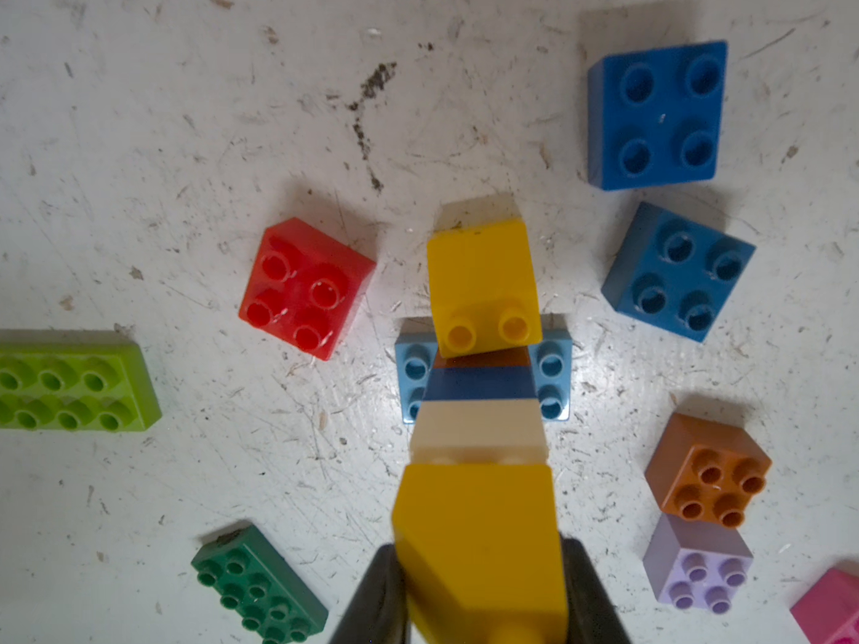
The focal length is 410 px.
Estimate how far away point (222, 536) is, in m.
0.192
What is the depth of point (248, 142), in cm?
13.5
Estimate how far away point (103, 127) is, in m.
0.134
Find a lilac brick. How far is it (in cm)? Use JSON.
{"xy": [696, 560], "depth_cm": 17.1}
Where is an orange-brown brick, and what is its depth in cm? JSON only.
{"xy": [709, 464], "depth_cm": 15.2}
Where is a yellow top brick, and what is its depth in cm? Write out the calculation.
Position in the image: (483, 293)
Edge pixels: (430, 296), (534, 279)
Span in the image = sqrt((534 - 430)**2 + (296 - 279)**2) = 105 px
Actual span ~ 3.1 cm
Distance = focal length * actual span / span in the image = 410 * 3.1 / 105 = 12.1 cm
